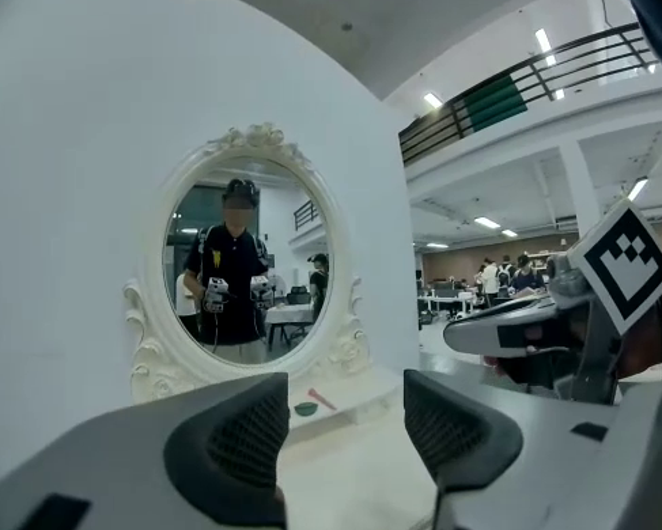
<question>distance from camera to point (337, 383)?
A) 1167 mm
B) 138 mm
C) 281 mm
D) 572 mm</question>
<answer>D</answer>
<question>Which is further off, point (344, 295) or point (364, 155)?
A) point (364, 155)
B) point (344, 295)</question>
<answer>A</answer>
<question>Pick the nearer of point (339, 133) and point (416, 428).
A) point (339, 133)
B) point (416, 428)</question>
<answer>B</answer>
